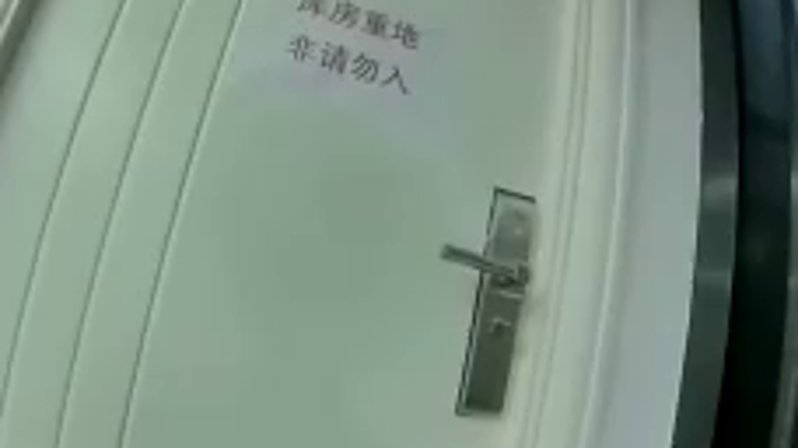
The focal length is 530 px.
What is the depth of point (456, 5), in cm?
80.6
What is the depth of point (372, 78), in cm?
76.0
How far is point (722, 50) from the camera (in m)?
0.853
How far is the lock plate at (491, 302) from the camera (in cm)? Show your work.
True size ≈ 33.3 cm
Edges: (476, 412), (494, 189)
Size in pixels = √((494 - 476)² + (412 - 189)²) = 224 px
Distance = focal length · true size / size in pixels = 530 · 33.3 / 224 = 78.8 cm
